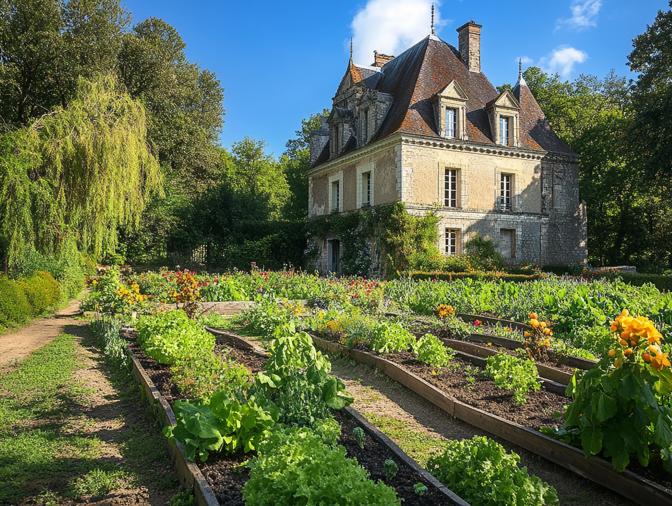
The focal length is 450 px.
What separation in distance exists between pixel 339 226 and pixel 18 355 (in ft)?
51.6

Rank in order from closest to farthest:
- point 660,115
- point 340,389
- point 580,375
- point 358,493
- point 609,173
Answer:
point 358,493
point 580,375
point 340,389
point 660,115
point 609,173

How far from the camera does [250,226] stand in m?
24.4

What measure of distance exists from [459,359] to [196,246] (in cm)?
2020

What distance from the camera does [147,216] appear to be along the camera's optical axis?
896 inches

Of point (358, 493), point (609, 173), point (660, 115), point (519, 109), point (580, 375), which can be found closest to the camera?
point (358, 493)

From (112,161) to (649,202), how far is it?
96.5 ft

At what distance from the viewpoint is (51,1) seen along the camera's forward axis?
1905 centimetres

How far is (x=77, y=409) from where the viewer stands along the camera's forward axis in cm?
471

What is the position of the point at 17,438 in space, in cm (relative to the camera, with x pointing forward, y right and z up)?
(389, -273, -159)

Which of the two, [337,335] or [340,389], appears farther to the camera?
[337,335]

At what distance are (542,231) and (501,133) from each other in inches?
198

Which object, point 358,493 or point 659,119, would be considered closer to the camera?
point 358,493

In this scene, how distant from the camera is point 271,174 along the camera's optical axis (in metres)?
41.6

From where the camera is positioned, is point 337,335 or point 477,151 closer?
point 337,335

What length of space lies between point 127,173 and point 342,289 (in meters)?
6.26

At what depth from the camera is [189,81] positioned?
83.7 ft

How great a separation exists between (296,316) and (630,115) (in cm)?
2225

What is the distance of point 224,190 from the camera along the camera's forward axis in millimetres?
24781

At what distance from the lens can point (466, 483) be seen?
2838mm

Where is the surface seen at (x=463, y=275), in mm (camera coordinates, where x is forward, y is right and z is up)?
(15414, 4319, -749)

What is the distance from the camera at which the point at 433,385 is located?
5.12m

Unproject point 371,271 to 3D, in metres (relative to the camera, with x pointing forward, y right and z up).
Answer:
(19.94, 1.54, -0.83)
